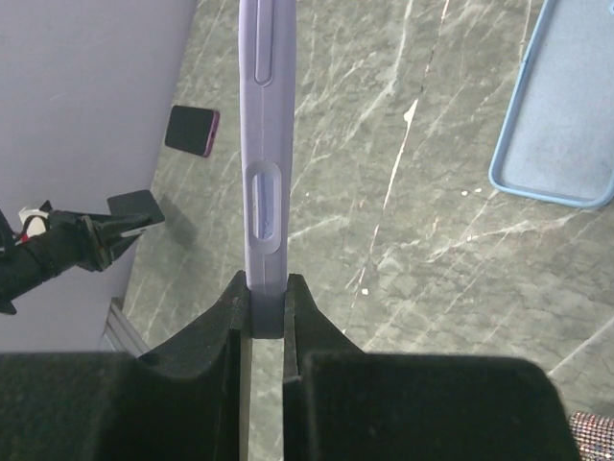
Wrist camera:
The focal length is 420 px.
Q: Report the depth value at the surface at (24, 298). [centimeters] Answer in JSON.
A: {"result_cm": 69.9}
Q: I'd like to know how much farther the surface at (132, 24) is than the pale blue rubbery case located at (578, 96) from where the camera is. [centimeters] Answer in JSON.
A: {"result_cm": 40.8}
Q: Which is the more faraway one, the surface at (592, 361) or the lilac soft silicone phone case located at (265, 144)? Answer in JSON.
A: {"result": "surface at (592, 361)"}
Q: Estimate how far from the lens the surface at (300, 292) is. [centimeters] Answer in JSON.
A: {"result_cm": 11.9}
